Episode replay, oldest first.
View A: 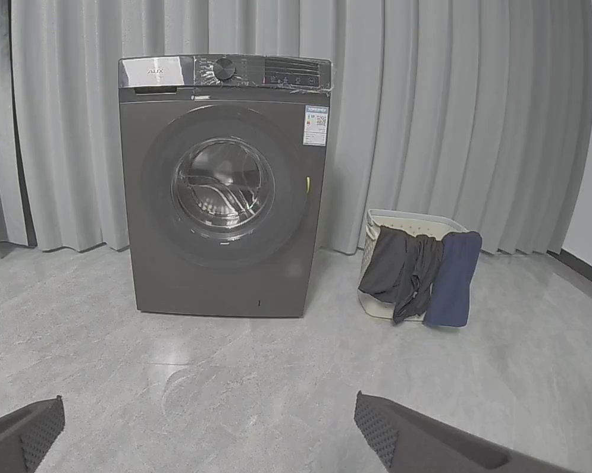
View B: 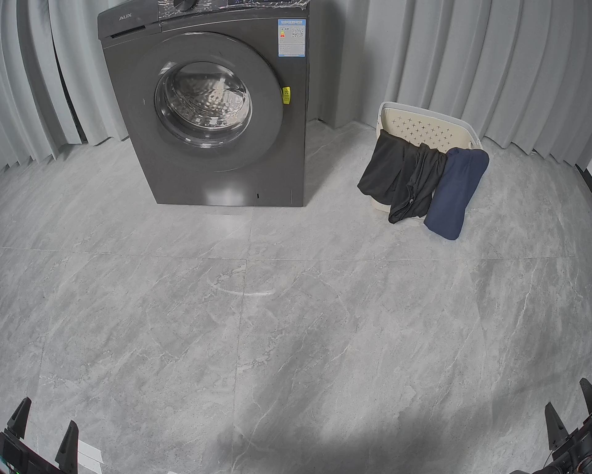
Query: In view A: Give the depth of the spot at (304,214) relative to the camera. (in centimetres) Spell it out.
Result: ninety-five centimetres
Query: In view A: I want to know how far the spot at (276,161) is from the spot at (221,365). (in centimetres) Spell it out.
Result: sixty centimetres
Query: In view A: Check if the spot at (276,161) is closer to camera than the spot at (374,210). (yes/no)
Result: yes
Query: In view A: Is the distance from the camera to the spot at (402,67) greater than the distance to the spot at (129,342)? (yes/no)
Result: yes
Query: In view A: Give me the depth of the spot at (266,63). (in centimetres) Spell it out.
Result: seventy-seven centimetres
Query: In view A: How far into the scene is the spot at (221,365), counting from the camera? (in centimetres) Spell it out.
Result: eighty-three centimetres
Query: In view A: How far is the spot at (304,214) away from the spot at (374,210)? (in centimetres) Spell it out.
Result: forty-four centimetres
